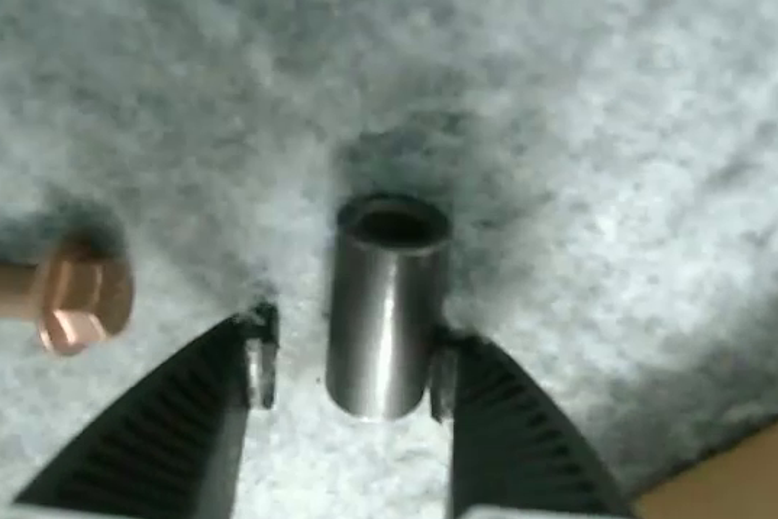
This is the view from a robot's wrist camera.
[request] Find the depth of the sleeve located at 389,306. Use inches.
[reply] 3.7in
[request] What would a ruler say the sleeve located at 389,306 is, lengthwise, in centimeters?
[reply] 3.7cm
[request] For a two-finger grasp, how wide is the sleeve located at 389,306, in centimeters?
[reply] 1.8cm
